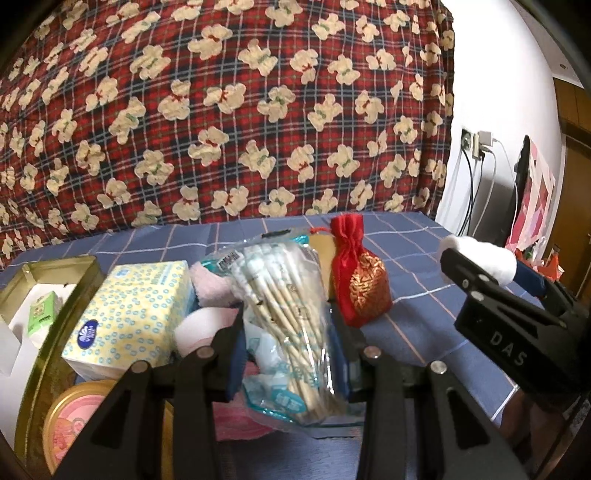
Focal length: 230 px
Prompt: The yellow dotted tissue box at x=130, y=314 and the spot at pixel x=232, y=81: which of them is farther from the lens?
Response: spot at pixel x=232, y=81

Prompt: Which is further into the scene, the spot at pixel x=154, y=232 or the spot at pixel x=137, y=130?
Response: spot at pixel x=154, y=232

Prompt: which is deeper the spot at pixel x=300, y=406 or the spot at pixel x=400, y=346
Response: spot at pixel x=400, y=346

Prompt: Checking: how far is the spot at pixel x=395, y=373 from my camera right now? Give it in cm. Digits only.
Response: 6.1

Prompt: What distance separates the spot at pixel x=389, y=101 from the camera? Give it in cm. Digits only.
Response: 38.2

